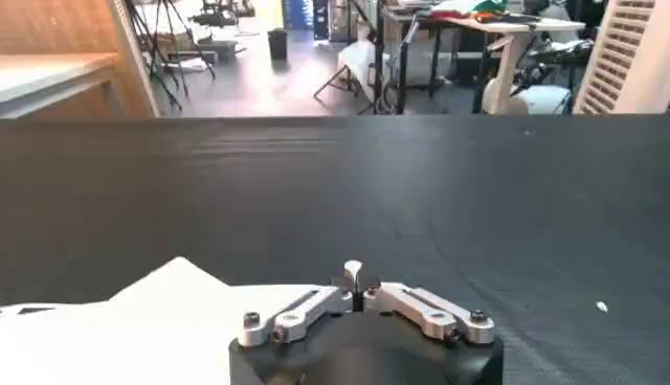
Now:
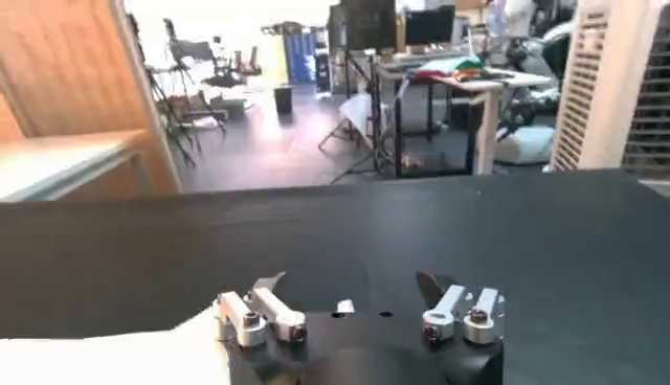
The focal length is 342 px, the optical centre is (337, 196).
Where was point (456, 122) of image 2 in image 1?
[461, 79]
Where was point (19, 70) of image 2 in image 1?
out of view
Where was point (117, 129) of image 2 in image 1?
[85, 51]
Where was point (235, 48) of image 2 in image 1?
out of view
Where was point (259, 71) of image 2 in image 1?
[252, 11]
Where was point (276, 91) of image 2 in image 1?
[271, 34]
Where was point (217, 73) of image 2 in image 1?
[206, 11]
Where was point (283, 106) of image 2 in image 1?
[277, 51]
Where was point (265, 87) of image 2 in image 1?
[258, 31]
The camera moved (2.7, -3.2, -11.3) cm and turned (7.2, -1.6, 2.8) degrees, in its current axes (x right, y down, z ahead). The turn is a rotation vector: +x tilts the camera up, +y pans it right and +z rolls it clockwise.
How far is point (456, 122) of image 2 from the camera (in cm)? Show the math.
In image 1: (461, 79)
Lens distortion: small
Corrected for the turn = (461, 79) rotated by (-7.2, 1.6, -2.8) degrees = (463, 118)
Parallax in x = 463 - 456 = 7 px, too small to triangulate
Depth ≈ 381.5 cm
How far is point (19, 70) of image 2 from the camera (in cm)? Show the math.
In image 1: out of view, so can't triangulate
Depth ≈ 125.5 cm
